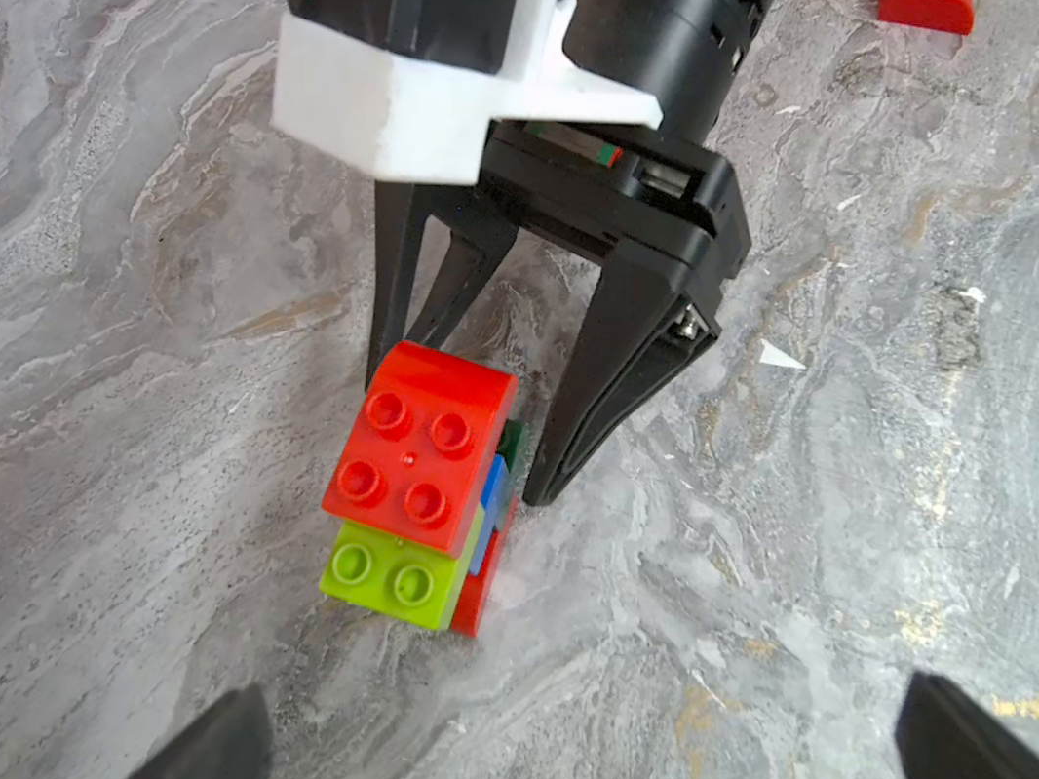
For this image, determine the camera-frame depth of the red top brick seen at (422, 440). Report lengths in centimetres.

Around 15.5 cm.

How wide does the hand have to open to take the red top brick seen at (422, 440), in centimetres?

Around 3.4 cm.

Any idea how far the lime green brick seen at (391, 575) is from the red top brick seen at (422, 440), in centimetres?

Around 3.2 cm.

